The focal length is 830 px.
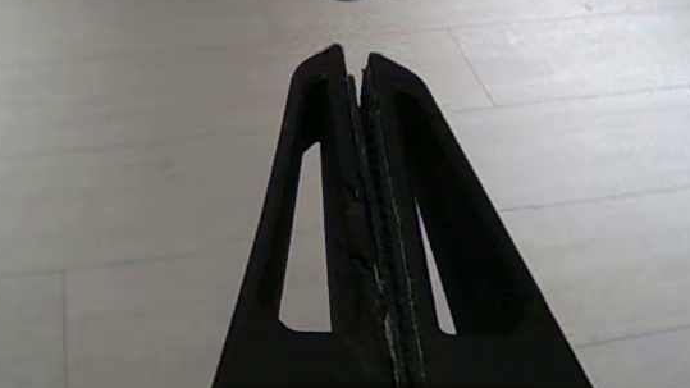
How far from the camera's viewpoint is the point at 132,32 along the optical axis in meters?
1.23

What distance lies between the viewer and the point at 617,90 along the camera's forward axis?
123.6 centimetres

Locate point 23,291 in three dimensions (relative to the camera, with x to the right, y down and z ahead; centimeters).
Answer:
(-34.8, 10.4, 88.5)

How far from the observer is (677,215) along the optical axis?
3.482 ft

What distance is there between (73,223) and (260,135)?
27.0 cm

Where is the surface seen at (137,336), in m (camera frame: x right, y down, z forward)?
(-0.217, 0.145, 0.863)

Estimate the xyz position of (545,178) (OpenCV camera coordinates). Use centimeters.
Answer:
(25.6, -2.3, 108.7)

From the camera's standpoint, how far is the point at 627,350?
913 mm

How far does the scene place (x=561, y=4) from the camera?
1.39m

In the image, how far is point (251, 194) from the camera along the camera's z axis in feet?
3.29

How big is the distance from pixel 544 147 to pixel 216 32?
1.685 ft

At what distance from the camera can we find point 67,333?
856mm

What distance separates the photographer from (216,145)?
1.07 m

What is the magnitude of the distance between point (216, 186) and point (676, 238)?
0.56 meters

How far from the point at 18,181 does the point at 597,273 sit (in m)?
0.70

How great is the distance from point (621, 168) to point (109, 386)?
699 mm

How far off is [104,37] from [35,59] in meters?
0.11

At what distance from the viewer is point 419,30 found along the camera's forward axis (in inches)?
51.14
